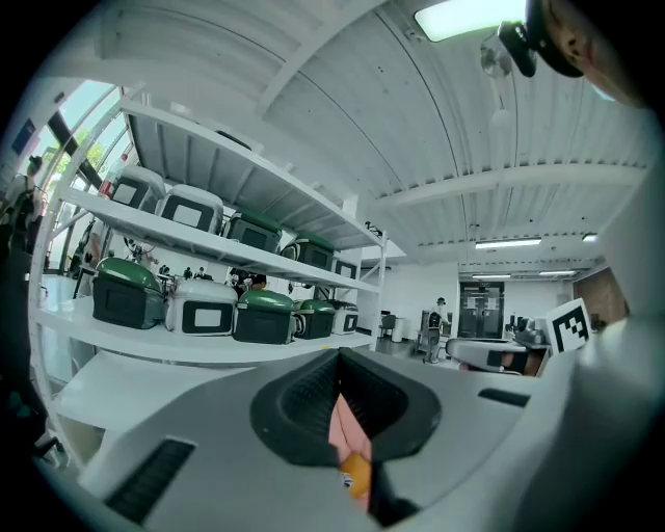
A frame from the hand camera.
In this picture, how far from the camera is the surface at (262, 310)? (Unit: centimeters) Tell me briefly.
Looks like 69.9 cm.

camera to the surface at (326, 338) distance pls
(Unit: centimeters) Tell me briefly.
Approximately 101.0 cm.

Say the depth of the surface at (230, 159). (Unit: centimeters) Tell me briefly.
60.8 cm, roughly.

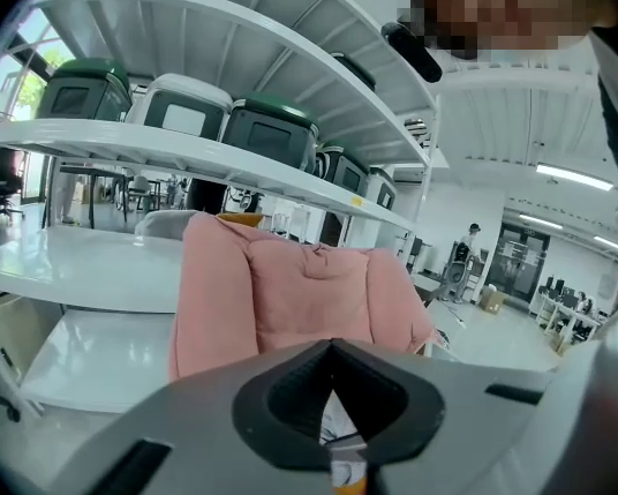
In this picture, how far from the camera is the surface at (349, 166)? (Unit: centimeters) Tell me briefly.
Looks like 70.2 cm.

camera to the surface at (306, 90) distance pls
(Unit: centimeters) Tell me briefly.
Approximately 59.9 cm.

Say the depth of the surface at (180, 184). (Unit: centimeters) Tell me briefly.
417.5 cm, roughly.

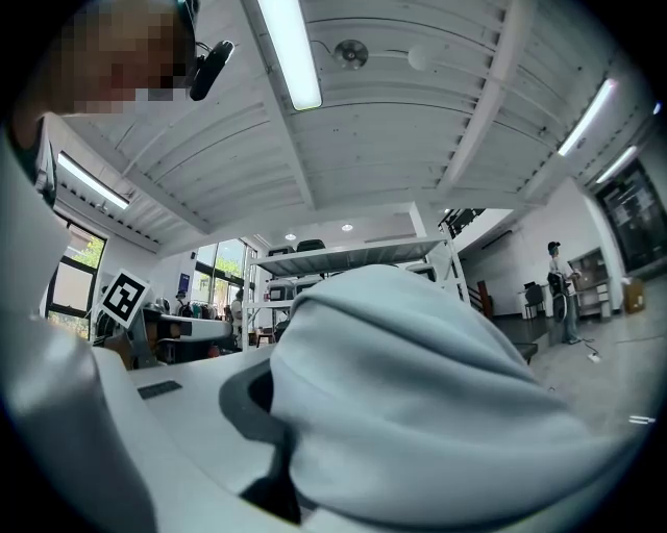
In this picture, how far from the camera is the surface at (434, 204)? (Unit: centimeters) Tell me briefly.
Looks like 207.2 cm.

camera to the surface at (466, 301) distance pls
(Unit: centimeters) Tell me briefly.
Approximately 109.1 cm.

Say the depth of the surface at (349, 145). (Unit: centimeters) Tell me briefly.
145.4 cm, roughly.

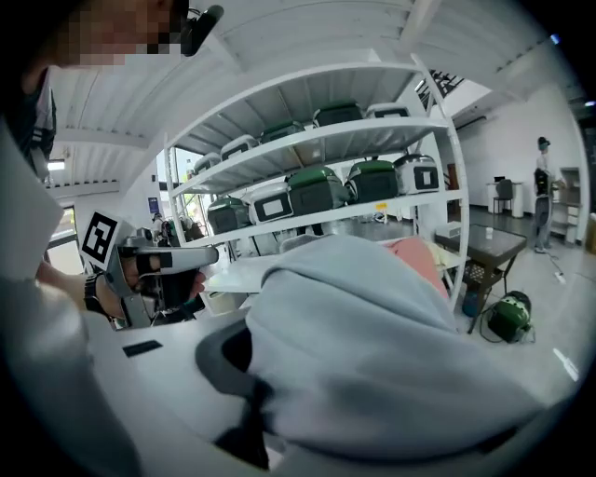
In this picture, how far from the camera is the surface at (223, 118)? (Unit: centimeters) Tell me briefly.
Looks like 77.0 cm.

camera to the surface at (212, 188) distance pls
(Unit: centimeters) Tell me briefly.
Approximately 113.6 cm.

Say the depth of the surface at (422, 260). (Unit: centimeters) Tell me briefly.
44.0 cm, roughly.

